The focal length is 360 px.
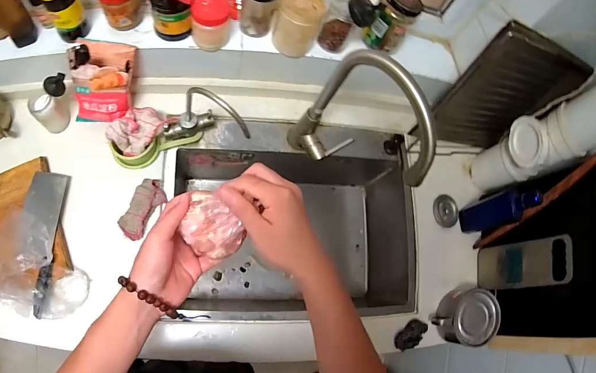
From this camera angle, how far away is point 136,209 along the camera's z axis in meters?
0.64

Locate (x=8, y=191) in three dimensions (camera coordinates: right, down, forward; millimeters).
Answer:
(-613, 5, 576)

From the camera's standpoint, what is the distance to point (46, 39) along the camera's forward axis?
0.56m

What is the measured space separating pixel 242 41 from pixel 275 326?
22.48 inches

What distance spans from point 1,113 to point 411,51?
970mm

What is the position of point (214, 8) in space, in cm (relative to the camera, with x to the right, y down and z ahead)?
(-13.2, -31.8, 56.4)

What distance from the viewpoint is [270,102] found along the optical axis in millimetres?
797

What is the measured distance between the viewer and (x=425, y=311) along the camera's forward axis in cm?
78.5

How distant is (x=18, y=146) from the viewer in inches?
25.10

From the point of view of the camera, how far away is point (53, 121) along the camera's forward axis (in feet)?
2.02

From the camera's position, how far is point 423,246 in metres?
0.83

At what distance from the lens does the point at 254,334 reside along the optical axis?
0.66 metres

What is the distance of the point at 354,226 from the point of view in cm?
103.0

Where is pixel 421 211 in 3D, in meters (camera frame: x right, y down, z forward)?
(0.310, 0.057, 0.841)
